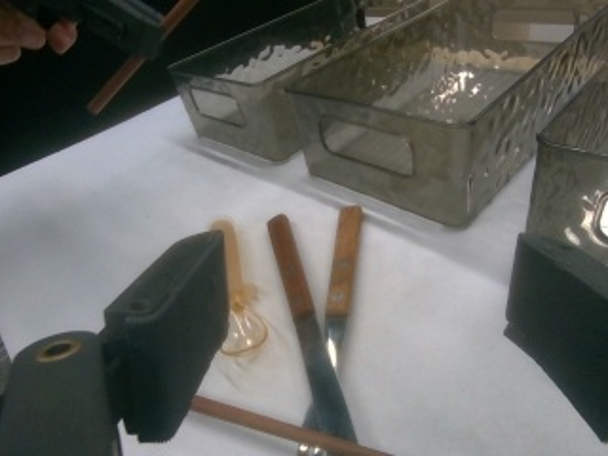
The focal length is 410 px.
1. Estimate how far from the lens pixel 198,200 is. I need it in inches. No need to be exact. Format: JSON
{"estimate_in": 14}
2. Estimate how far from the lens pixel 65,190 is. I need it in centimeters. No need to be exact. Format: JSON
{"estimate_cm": 43}
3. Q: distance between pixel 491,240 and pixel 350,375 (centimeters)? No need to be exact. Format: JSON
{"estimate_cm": 12}
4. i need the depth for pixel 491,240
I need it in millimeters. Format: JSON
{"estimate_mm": 252}
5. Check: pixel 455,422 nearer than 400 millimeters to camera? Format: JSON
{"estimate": true}
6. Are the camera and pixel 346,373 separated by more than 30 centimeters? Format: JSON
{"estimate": false}
